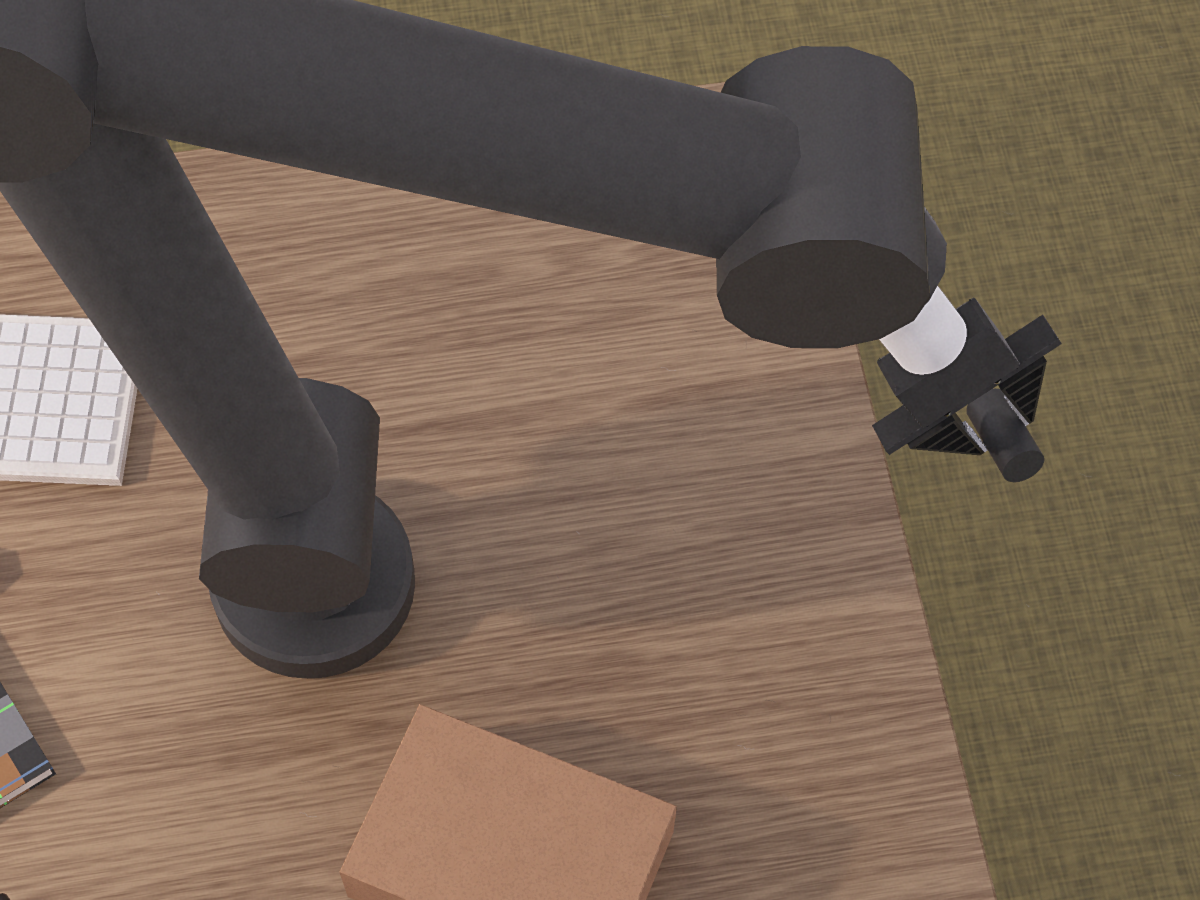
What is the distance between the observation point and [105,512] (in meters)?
1.537

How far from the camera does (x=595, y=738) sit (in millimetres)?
1464

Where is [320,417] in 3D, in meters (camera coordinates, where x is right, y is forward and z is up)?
(-0.170, 1.319, 0.020)

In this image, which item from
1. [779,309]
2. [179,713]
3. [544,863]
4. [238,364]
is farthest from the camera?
[179,713]

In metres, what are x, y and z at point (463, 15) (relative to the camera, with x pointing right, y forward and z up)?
(-0.169, 2.686, 0.537)

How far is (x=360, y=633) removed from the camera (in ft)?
4.787

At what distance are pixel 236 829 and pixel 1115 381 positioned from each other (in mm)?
1356

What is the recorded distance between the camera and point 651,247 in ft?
5.388

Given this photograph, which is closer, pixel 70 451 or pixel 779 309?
pixel 779 309

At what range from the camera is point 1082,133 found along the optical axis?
2615mm

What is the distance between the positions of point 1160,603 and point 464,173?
4.957 feet

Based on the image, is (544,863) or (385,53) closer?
(385,53)

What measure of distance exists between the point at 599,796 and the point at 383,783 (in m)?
0.138

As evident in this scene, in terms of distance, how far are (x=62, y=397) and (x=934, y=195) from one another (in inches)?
51.42

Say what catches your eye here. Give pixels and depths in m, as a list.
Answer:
- cylinder (1005, 436): 1.283 m

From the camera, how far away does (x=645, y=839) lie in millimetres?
1372

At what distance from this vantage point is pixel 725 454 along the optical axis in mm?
1563

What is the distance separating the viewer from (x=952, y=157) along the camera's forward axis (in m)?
2.597
